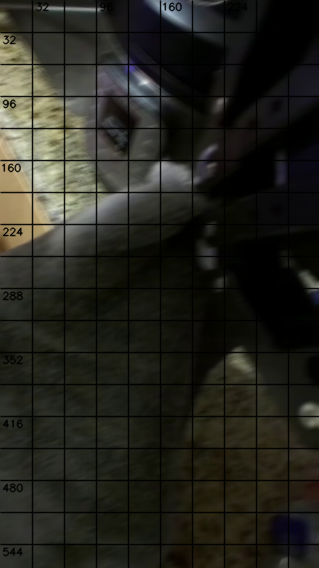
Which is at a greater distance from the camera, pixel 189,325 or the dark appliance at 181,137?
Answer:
dark appliance at 181,137
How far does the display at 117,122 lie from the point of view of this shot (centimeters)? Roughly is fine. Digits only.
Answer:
39
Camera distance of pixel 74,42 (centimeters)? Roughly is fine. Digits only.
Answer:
84
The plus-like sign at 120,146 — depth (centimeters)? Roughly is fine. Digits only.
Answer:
40
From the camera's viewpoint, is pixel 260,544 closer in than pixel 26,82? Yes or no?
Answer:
yes
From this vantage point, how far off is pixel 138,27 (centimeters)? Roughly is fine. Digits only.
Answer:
34
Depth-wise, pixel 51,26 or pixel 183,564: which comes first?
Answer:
pixel 183,564
